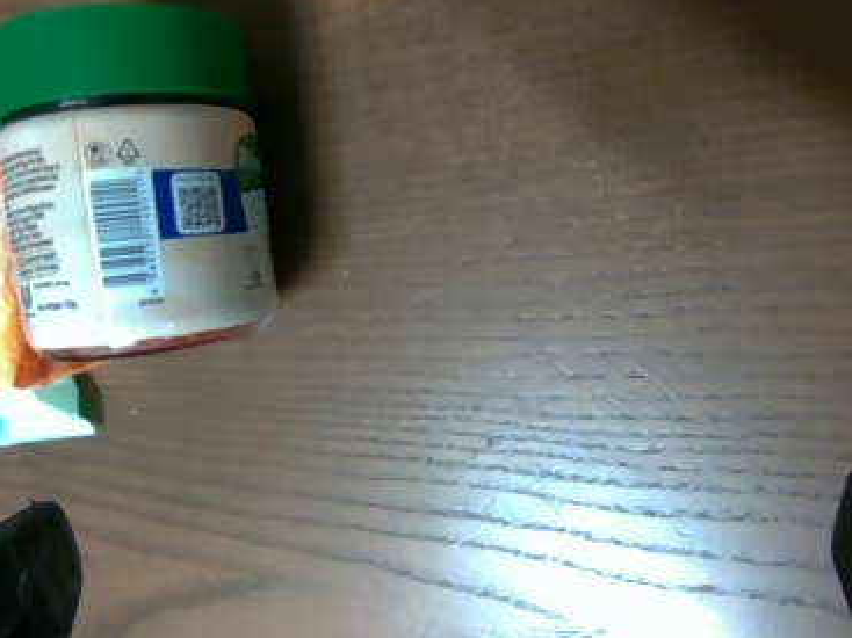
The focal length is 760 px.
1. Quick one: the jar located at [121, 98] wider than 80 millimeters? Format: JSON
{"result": false}
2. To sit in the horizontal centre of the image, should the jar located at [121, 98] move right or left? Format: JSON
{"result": "right"}
